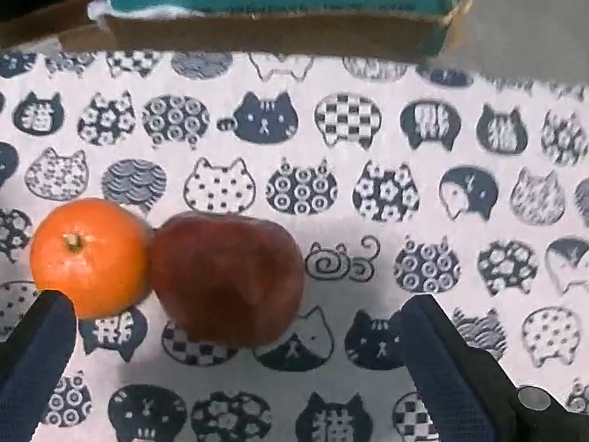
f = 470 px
Which side of the dark red apple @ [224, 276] would I tap, right or left as seen in the image, to move it farther from the large orange @ [87, 252]?
Answer: Left.
If a cloth were dragged sideways across the view toward the right, which would be the final one it met, the dark red apple or the large orange @ [87, 252]?
Answer: The dark red apple.
